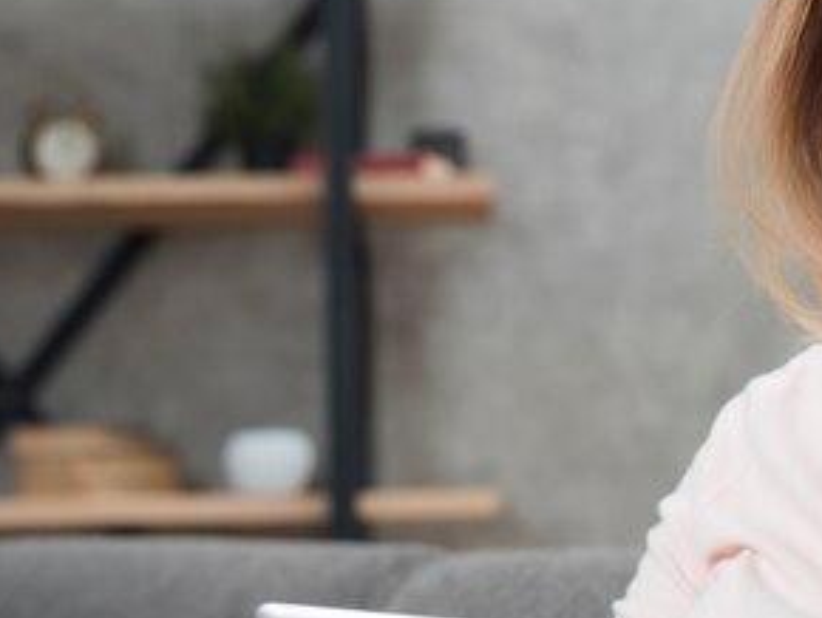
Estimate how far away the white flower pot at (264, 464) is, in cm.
351.2
